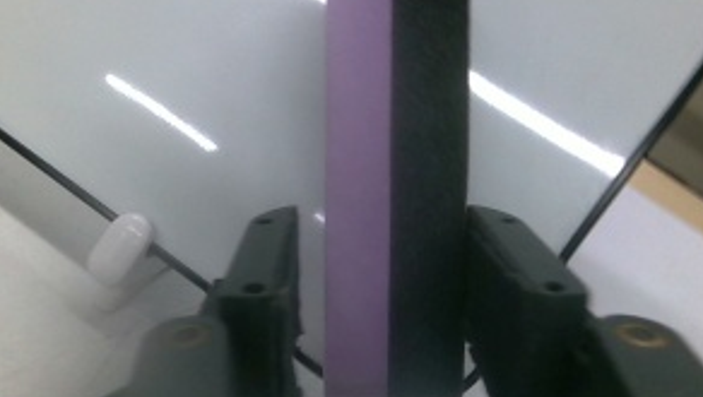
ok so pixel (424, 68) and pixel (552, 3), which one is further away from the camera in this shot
pixel (552, 3)

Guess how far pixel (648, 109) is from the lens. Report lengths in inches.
~5.6 inches

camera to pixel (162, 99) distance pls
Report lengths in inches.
~5.9 inches

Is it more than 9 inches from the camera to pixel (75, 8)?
no

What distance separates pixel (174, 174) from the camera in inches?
~5.9 inches

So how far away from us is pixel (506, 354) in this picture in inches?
~3.1 inches

